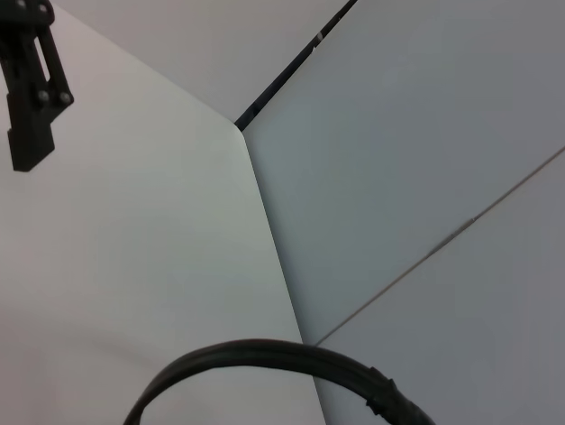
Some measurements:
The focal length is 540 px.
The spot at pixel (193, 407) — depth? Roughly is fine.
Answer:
388 mm.
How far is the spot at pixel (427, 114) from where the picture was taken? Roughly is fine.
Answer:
558 mm.
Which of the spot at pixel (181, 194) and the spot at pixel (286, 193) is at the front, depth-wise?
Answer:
The spot at pixel (181, 194).
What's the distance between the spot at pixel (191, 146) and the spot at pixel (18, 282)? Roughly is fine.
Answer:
341 mm.
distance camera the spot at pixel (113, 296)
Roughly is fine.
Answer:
403 mm.
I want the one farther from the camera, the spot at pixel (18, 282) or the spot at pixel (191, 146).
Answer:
The spot at pixel (191, 146).
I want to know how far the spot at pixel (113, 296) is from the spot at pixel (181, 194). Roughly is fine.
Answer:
186 mm.
